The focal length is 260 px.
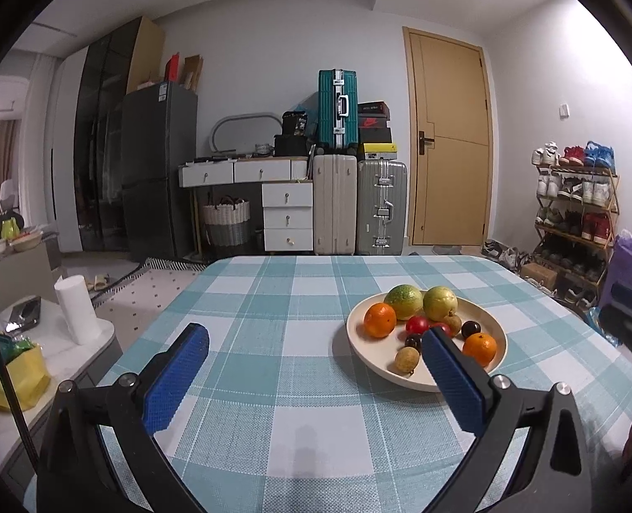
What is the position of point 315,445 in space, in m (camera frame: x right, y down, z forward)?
(0.000, 0.159, 0.172)

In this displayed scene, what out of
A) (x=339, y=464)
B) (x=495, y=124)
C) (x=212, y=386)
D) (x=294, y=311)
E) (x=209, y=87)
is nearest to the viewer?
(x=339, y=464)

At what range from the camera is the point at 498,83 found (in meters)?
2.072

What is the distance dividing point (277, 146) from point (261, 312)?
5.826 feet

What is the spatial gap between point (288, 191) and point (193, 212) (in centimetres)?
91.4

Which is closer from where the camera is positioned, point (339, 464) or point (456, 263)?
point (339, 464)

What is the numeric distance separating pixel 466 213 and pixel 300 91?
231.3cm

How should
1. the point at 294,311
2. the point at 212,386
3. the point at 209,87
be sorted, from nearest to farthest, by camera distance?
the point at 212,386, the point at 294,311, the point at 209,87

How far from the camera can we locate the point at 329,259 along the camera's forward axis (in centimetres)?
62.5

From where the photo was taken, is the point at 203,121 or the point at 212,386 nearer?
the point at 212,386

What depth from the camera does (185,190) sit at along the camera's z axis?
206.3 cm

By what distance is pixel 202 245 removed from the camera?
7.287 ft

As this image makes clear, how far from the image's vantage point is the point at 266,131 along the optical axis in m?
2.146

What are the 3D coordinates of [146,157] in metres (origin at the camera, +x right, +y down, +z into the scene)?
(-1.463, -0.850, 1.730)

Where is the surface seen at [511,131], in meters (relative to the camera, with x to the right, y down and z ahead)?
(2.326, -1.474, 2.098)

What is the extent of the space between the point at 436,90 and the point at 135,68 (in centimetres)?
319.1

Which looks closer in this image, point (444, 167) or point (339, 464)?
point (339, 464)

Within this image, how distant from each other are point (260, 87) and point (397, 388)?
2.672 m

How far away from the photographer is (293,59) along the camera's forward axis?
200.9 centimetres

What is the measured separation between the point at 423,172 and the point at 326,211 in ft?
4.370

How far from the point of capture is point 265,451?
0.539ft

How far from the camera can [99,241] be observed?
217.3 cm

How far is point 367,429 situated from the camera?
7.34 inches
